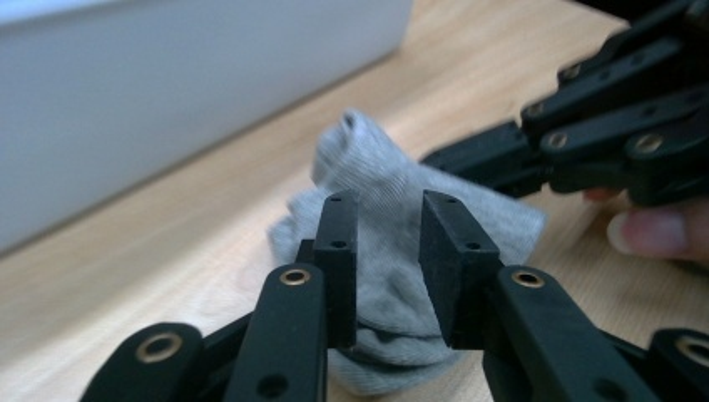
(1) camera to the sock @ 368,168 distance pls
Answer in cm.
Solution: around 10.7 centimetres
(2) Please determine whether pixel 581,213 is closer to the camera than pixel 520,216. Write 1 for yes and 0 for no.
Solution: 0
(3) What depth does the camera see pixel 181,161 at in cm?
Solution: around 17.0 centimetres
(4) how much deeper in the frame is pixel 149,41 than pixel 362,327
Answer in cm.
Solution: around 2.2 centimetres
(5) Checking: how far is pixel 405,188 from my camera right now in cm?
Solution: around 10.5 centimetres
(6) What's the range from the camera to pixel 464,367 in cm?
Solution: around 12.0 centimetres
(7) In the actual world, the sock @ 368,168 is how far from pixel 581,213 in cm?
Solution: around 13.1 centimetres
